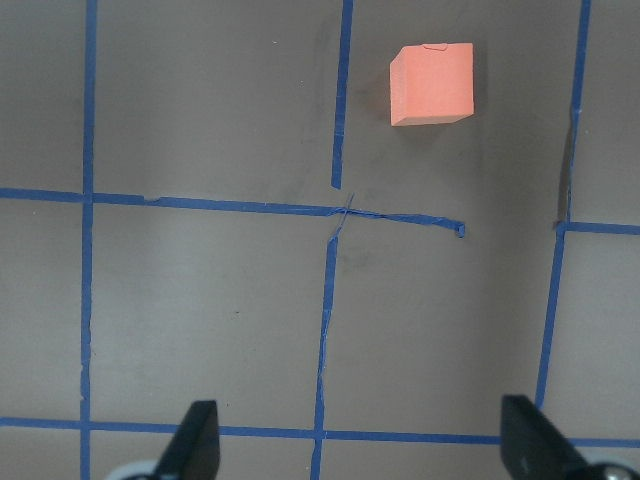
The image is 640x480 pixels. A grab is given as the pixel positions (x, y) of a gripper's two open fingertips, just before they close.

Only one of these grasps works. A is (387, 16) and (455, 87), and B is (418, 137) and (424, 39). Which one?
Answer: B

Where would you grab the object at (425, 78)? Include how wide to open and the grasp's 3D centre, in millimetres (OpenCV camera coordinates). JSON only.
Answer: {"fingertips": [[394, 53], [460, 124]], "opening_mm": 90, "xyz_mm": [98, -141, 430]}

